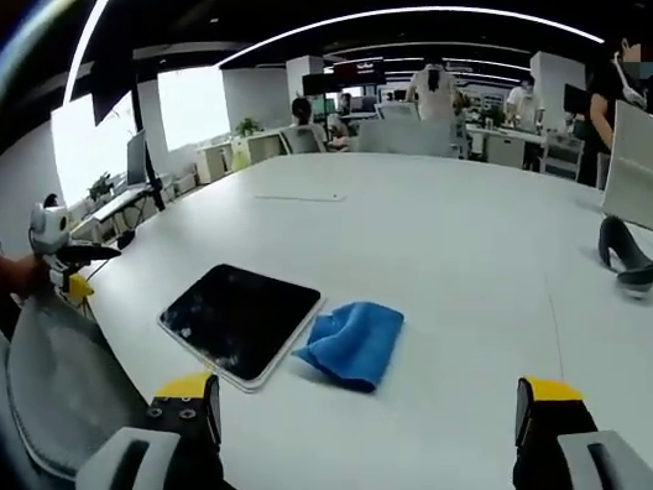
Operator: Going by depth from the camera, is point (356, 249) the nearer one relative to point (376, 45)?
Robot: Yep.
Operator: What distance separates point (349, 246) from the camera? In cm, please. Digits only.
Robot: 45.2
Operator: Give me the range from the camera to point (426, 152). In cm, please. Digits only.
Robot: 112.5
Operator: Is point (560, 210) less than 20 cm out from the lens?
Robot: Nope.
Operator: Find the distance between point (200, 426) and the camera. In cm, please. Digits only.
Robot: 6.3
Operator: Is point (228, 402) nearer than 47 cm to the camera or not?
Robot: Yep.
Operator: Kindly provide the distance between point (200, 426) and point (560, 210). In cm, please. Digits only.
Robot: 82.6
